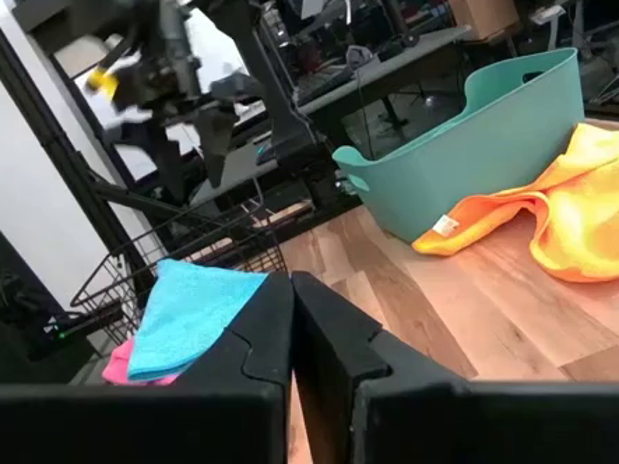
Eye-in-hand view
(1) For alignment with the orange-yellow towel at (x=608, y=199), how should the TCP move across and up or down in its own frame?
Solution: The alignment correction needed for the orange-yellow towel at (x=608, y=199) in gripper coordinates is 30.8 centimeters to the right and 7.3 centimeters down.
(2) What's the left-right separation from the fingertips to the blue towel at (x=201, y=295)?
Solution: For the blue towel at (x=201, y=295): 6.5 centimeters to the left.
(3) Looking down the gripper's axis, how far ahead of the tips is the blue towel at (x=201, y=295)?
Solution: About 34.7 centimeters.
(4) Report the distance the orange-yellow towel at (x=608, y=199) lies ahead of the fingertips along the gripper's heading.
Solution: 28.5 centimeters forward.
